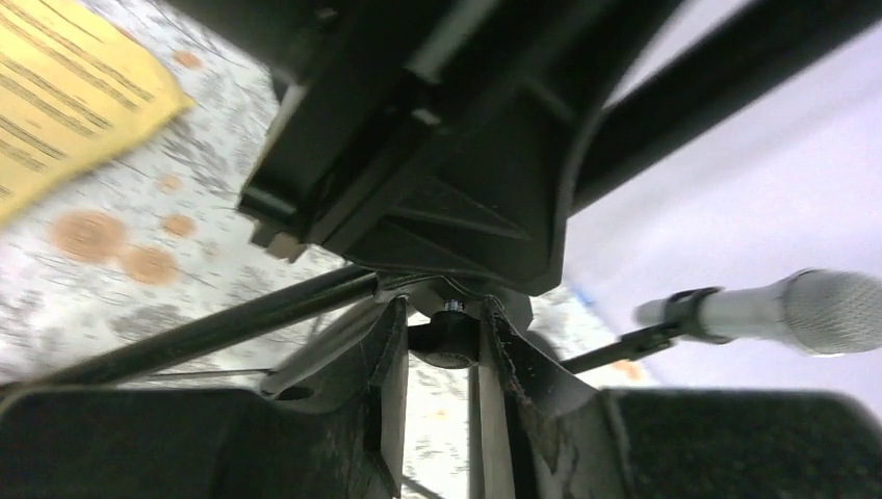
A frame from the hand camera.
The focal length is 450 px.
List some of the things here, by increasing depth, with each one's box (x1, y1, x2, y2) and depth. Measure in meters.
- silver microphone: [634, 269, 882, 356], 0.237 m
- yellow paper: [0, 0, 191, 224], 0.335 m

